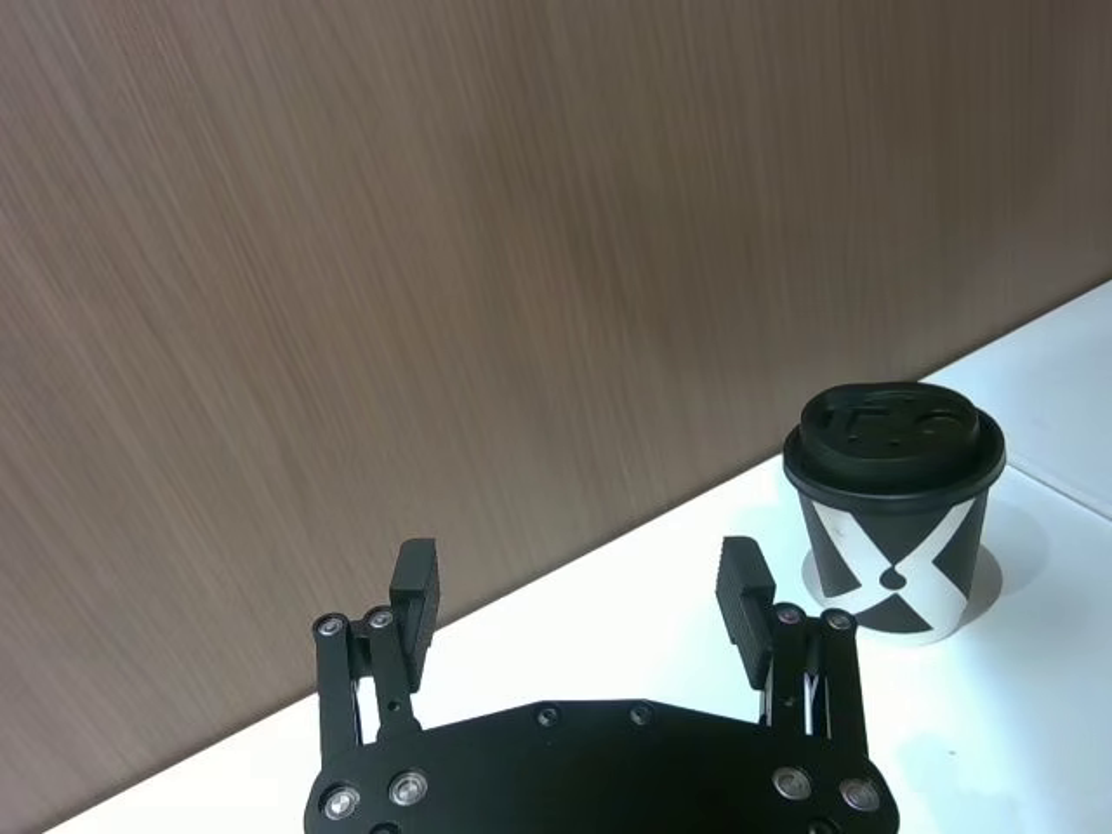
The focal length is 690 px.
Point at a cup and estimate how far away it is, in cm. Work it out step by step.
Location: (895, 504)
Opposite edges: (788, 477), (981, 528)
Size in the image = sqrt((981 - 788)**2 + (528 - 477)**2) = 200 px
Physical size ~ 8.2 cm
Depth = focal length * physical size / size in the image = 690 * 8.2 / 200 = 28.3 cm
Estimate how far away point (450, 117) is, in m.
0.343
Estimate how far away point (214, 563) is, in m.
0.359
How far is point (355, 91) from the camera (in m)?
0.321
